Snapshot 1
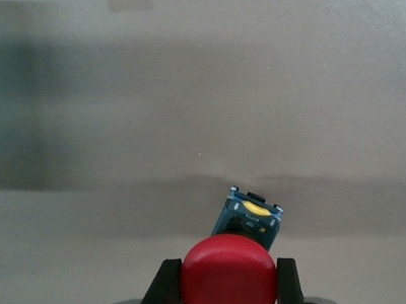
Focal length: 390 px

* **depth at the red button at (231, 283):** 14.8 cm
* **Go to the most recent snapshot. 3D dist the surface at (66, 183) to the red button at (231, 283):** 14.0 cm
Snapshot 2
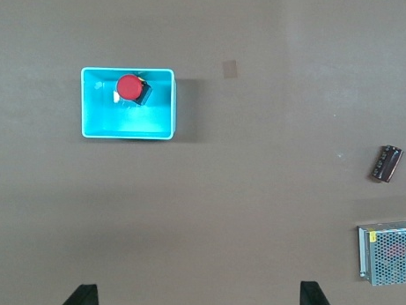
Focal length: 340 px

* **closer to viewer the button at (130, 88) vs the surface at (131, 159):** The button at (130, 88)
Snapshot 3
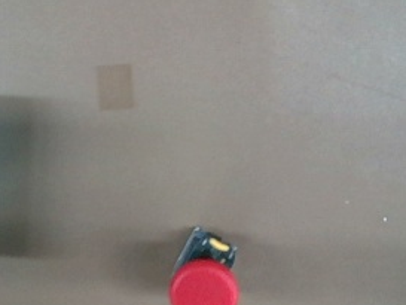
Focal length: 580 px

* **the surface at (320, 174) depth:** 39.0 cm
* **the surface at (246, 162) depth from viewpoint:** 38.8 cm
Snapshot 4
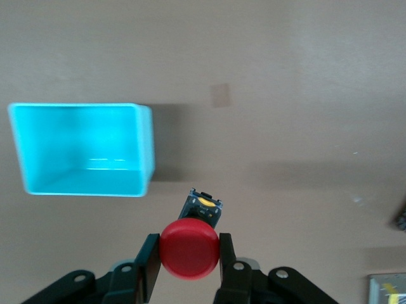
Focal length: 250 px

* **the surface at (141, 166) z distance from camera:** 28.5 cm
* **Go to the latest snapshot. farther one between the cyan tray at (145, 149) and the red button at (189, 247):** The cyan tray
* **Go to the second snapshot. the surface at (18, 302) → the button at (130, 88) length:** 46.0 cm
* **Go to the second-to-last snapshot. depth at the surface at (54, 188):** 38.7 cm
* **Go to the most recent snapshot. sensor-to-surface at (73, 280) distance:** 10.5 cm
